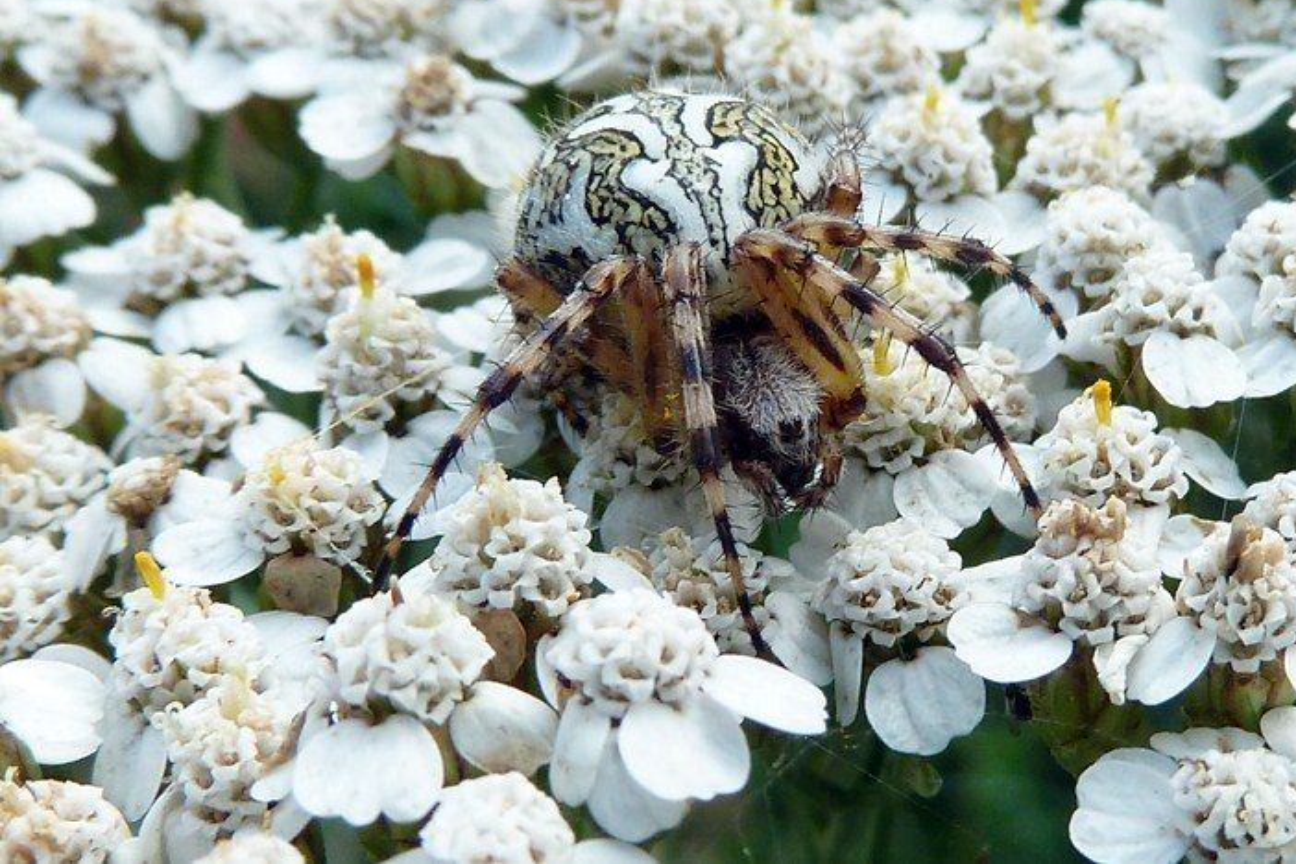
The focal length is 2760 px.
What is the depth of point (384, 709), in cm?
5.9
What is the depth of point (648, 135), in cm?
7.0
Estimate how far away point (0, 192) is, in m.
0.078
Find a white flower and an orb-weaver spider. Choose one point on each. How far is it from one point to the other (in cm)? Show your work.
White flower: at (656, 709), depth: about 5.9 cm
Orb-weaver spider: at (713, 296), depth: about 6.8 cm
Difference across the image: about 0.9 cm
Depth difference = 6.8 - 5.9 = 0.9 cm
Distance = sqrt(difference across the image^2 + depth difference^2) = sqrt(0.9^2 + 0.9^2) = 1.3 cm
